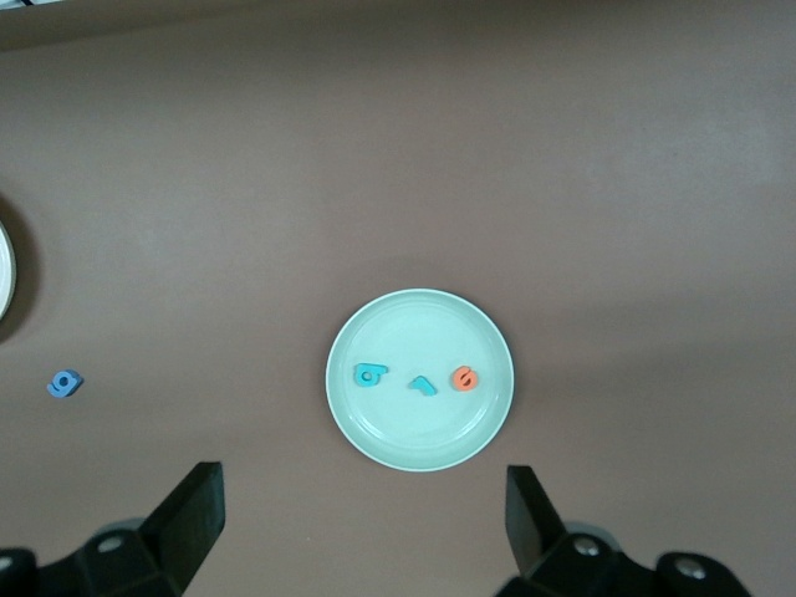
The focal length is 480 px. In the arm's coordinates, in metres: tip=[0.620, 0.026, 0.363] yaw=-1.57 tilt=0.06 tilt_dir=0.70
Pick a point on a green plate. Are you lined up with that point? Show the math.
Green plate: at (419, 326)
Spot straight below the gripper: (401, 331)
Gap right in the image ≈ 0.020 m
Gap up in the image ≈ 0.005 m
Image right, in the arm's axes = (cos(yaw), sin(yaw)) = (cos(-1.57), sin(-1.57)) = (0.001, -1.000)
Image up, in the arm's axes = (-sin(yaw), cos(yaw)) = (1.000, 0.001)
Move = gap right × image right + gap up × image up = 0.020 × (0.001, -1.000) + 0.005 × (1.000, 0.001) = (0.005, -0.020) m
Target = tip + move = (0.620, 0.026) + (0.005, -0.020) = (0.625, 0.006) m
Distance to move = √(0.005² + (-0.020)²) = 0.021 m
Lined up (within 0.02 m)? 0.021 ≥ 0.02, so no
